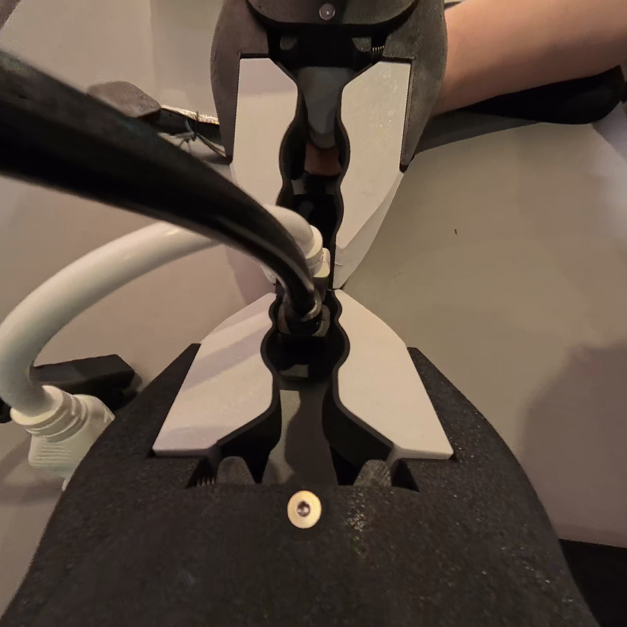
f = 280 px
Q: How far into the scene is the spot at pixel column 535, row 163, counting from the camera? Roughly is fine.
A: 23cm
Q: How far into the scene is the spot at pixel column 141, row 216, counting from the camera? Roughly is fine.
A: 20cm
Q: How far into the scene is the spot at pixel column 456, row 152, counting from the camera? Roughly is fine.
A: 23cm
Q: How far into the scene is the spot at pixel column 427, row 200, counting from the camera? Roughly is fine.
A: 22cm
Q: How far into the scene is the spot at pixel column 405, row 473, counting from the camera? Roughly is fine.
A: 6cm
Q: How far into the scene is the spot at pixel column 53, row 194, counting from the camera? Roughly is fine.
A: 20cm
